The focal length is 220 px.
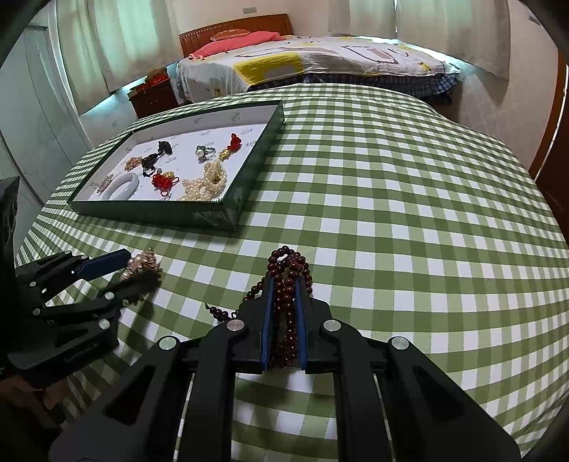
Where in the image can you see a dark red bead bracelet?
(290, 263)

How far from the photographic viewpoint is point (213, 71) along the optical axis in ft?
2.104

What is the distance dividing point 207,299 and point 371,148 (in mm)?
235

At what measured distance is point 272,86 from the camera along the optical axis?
57.3 cm

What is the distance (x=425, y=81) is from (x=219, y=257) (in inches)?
51.00

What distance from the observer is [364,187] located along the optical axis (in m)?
0.195

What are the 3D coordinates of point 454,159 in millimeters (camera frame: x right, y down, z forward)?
(225, -93, 214)

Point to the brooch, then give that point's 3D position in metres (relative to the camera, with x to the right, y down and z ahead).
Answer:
(142, 261), at (-0.120, 0.027, 0.155)

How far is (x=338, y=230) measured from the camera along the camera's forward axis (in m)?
0.168

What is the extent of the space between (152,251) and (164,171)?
0.142 metres

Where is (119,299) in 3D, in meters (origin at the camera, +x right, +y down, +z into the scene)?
(-0.112, 0.048, 0.112)

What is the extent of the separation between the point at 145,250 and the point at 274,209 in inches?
5.21

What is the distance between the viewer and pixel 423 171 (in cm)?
20.3

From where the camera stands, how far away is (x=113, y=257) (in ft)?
0.498

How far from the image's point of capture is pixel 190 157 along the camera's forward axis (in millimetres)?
273

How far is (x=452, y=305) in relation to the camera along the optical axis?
0.114 metres

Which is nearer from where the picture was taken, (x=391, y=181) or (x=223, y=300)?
(x=223, y=300)

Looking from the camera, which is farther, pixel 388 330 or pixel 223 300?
pixel 223 300
